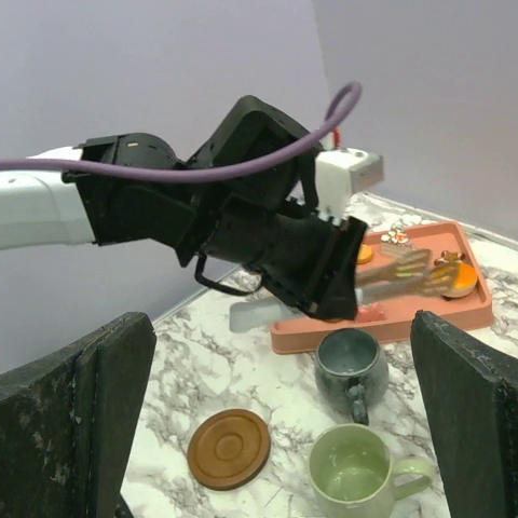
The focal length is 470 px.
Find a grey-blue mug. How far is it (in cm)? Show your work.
Location: (352, 367)
Edge pixels: (331, 406), (371, 335)
Size in pixels = sqrt((371 - 331)^2 + (406 - 335)^2) = 81 px
Physical size: about 10.2 cm
Depth = focal length * physical size / size in pixels = 470 * 10.2 / 81 = 59.2 cm
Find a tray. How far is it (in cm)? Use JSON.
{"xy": [298, 335], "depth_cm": 70.0}
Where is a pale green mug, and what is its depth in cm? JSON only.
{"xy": [355, 472], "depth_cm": 52.8}
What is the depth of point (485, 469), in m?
0.09
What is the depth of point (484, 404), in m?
0.09
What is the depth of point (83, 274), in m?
0.77
